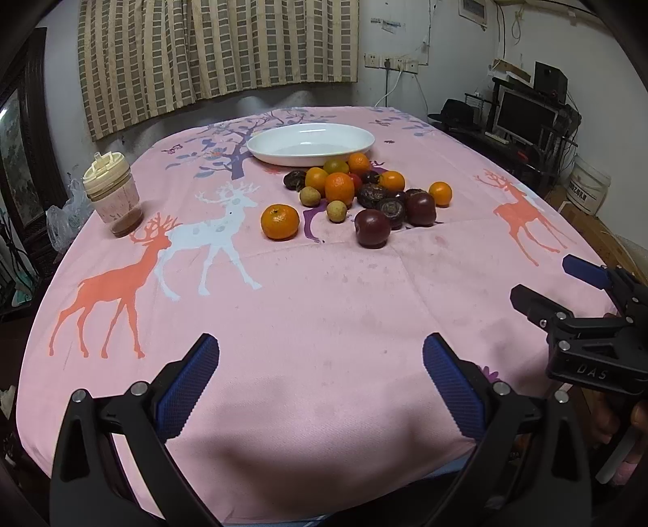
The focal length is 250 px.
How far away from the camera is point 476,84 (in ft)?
3.56

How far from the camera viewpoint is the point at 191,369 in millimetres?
80

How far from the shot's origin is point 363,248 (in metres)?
0.26

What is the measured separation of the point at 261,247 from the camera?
26.8 centimetres

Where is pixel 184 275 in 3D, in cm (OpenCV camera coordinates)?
(-14.7, 0.9, 24.0)

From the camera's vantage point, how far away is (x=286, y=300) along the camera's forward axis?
21.5cm

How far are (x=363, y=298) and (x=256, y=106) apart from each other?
4.068 feet

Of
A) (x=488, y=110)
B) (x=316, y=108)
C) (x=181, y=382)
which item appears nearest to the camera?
(x=181, y=382)

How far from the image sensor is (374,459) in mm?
120

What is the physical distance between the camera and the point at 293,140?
518 millimetres

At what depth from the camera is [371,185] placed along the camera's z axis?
31.8cm

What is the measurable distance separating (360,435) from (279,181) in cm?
35.5

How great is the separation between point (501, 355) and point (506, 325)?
0.113 feet

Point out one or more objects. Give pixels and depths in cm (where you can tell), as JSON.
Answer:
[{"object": "white bucket", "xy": [587, 188]}, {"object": "purple fruit", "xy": [372, 228], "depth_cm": 24.8}, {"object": "lidded jar", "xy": [111, 198], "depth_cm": 25.4}, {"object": "empty white oval plate", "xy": [311, 144], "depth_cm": 50.3}]

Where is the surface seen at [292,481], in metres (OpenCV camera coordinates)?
(-0.018, 0.132, 0.111)

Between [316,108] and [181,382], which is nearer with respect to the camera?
[181,382]

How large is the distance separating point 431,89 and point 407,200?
1.43 metres
